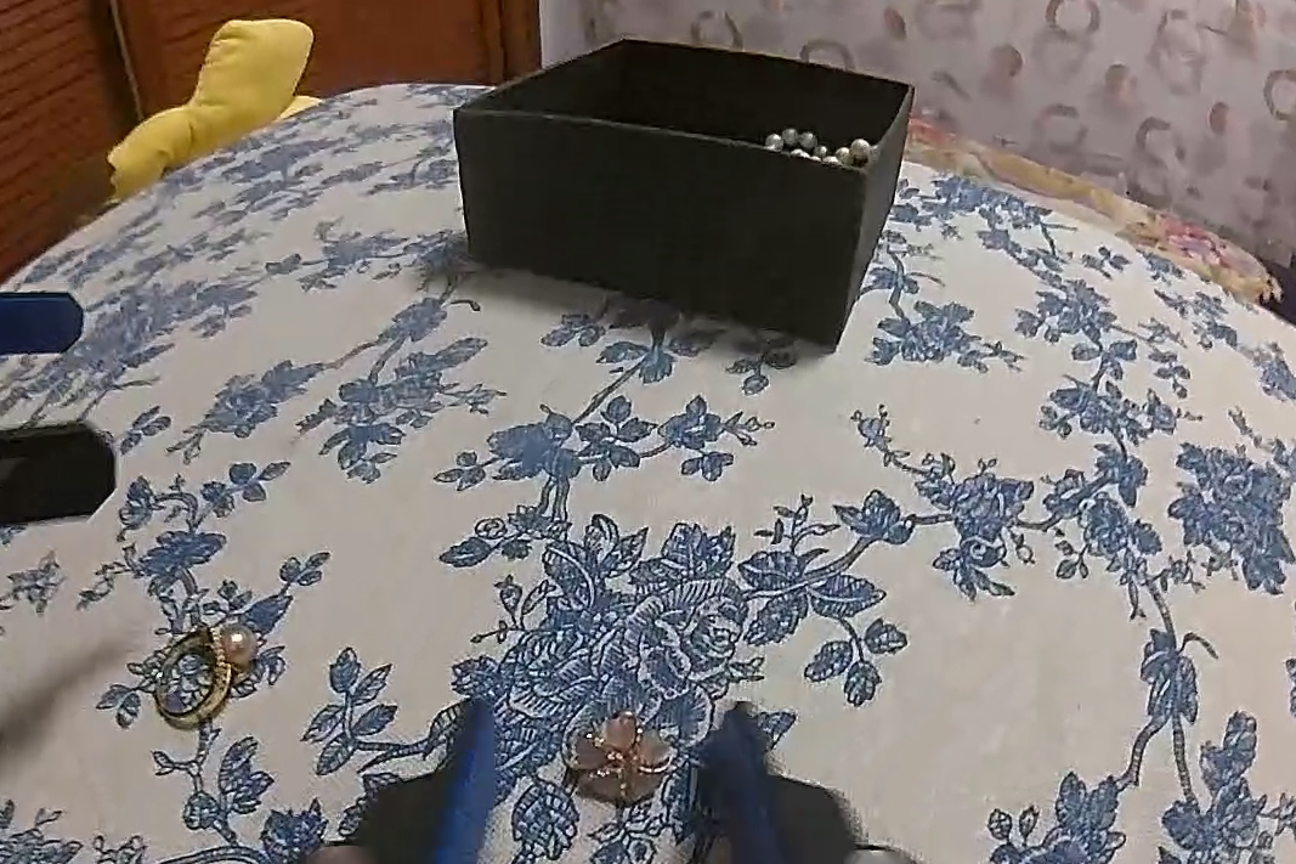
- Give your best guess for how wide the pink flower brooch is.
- About 1.7 centimetres
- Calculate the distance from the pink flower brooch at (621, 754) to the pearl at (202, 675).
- About 8.9 centimetres
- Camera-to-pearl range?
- About 13.9 centimetres
